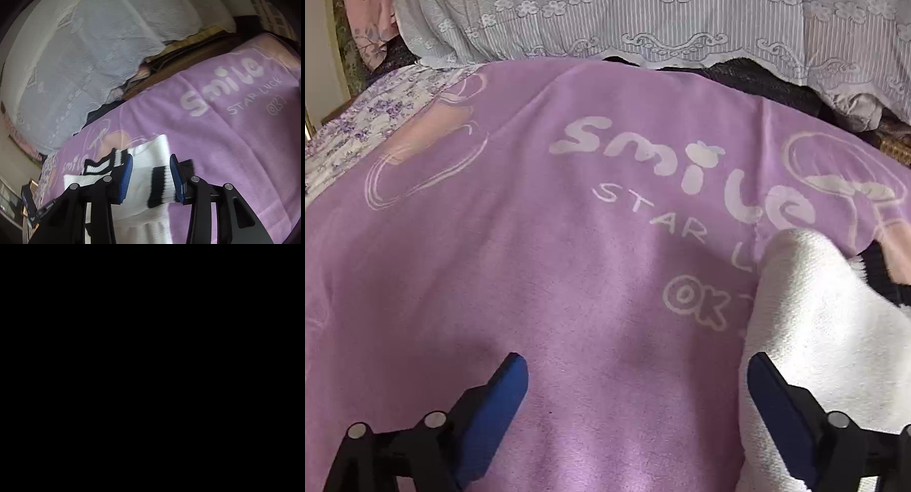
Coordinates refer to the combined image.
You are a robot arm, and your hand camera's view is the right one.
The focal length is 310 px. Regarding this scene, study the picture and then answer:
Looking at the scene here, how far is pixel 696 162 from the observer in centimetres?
25.5

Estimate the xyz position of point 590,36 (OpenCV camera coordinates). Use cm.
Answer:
(-4.2, -39.3, 47.9)

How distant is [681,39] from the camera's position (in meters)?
0.428

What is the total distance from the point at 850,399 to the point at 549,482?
0.476 feet

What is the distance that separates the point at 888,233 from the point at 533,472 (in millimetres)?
332

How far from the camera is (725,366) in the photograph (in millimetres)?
138

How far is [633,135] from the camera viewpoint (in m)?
0.272

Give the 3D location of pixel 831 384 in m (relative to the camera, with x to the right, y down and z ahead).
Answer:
(0.103, 0.063, 0.105)

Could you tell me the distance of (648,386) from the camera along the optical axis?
0.436ft

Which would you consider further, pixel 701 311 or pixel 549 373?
pixel 701 311

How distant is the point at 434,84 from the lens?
1.667ft

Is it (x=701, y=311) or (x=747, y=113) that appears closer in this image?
(x=701, y=311)

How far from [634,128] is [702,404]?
0.805 feet

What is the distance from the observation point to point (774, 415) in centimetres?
7.8

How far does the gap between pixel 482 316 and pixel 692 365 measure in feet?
0.365

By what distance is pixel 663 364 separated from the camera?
14.1 cm

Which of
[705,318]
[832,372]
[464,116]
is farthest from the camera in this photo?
[464,116]
